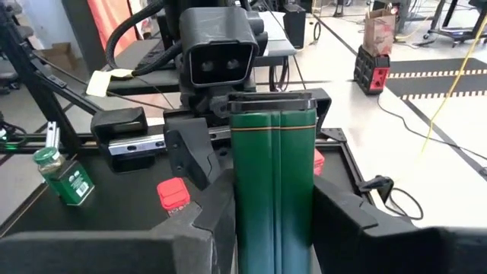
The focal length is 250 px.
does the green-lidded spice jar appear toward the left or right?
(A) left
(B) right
(A) left
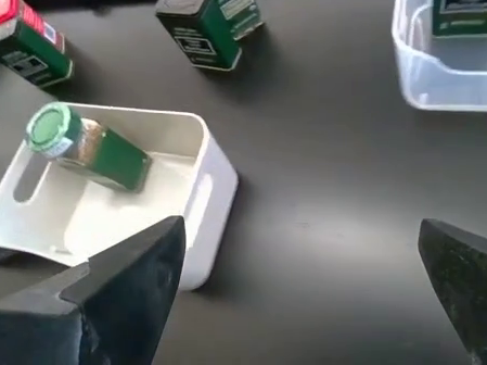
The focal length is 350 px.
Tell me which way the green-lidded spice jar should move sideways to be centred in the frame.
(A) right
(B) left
(A) right
